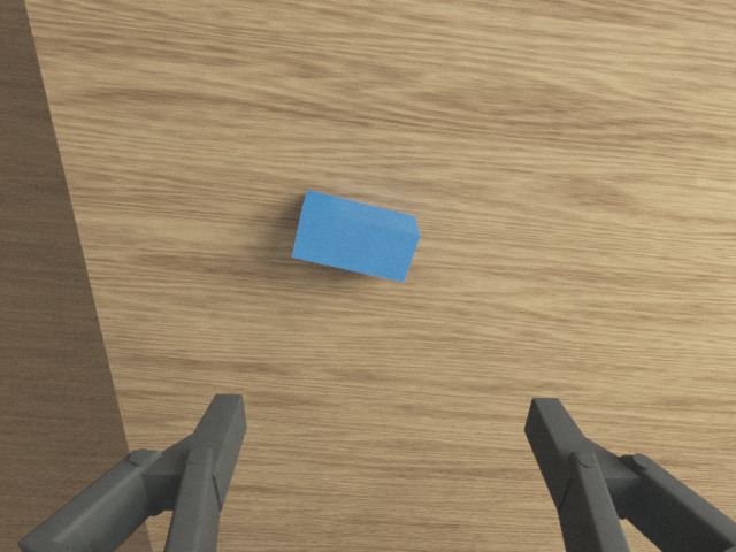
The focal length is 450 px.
**Is pixel (460, 56) nearer to the camera than pixel (475, 481), or the other way round?**
pixel (460, 56)

**How far apart are the block seen at (355, 236) and pixel (53, 122) in real space, point to point?**
7.5 in

**What's the spatial distance between pixel (29, 455) and pixel (714, 466)?**
70.7 in

**Guess how far the block seen at (355, 236) is from the lens.**
10.6 in

**distance camera pixel (271, 125)**
10.5 in

**Measure the straight-line distance from pixel (606, 319) to pixel (475, 481).**
8.2 in

**If I'm looking through this camera, how far away is pixel (606, 319)?**
13.4 in

**Could you tell me how far apart pixel (271, 125) and pixel (460, 56) really are?**
4.5 in

